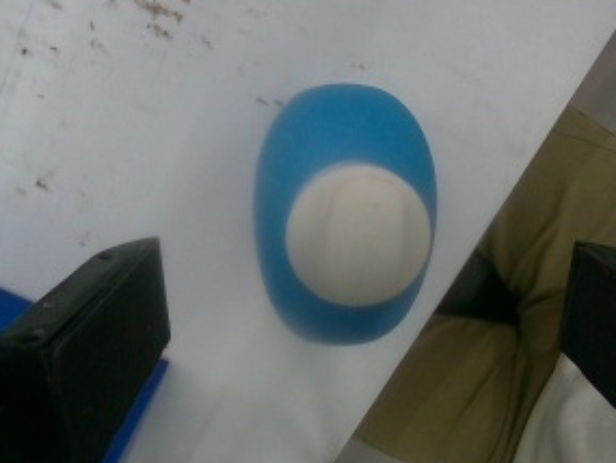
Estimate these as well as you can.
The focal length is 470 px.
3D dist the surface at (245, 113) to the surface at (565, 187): 0.310 metres.
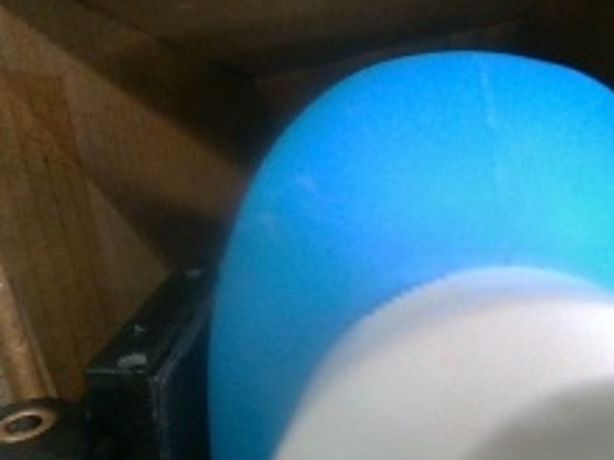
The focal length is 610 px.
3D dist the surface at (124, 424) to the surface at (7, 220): 0.029 metres.
